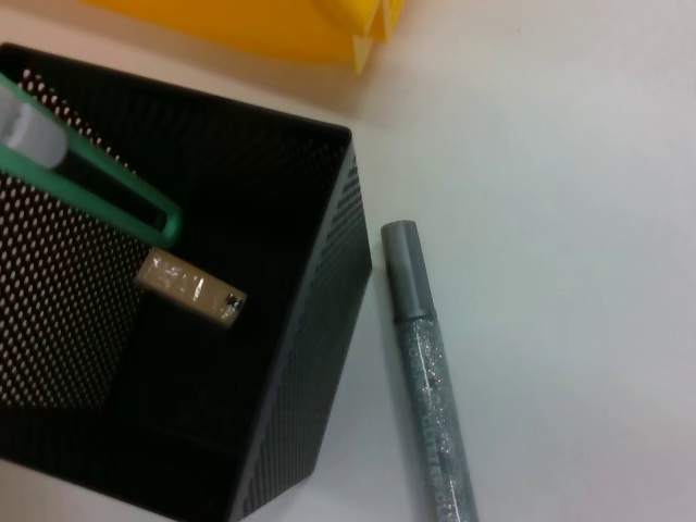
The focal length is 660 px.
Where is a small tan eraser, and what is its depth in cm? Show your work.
Position in the image: (191, 289)
Endpoints: (143, 264), (239, 312)
Size in the image = √((239 - 143)² + (312 - 264)²) = 107 px
Physical size ≈ 3.2 cm
Depth = focal length · physical size / size in the image = 660 · 3.2 / 107 = 19.7 cm
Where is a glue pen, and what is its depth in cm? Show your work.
Position in the image: (427, 370)
Endpoints: (405, 377), (448, 369)
Size in the image = √((448 - 405)² + (377 - 369)²) = 44 px
Physical size ≈ 1.3 cm
Depth = focal length · physical size / size in the image = 660 · 1.3 / 44 = 19.5 cm
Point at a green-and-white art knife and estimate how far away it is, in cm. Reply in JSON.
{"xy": [87, 173], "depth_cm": 16.5}
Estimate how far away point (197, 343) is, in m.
0.22
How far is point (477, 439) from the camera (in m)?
0.20
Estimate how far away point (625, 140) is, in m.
0.22
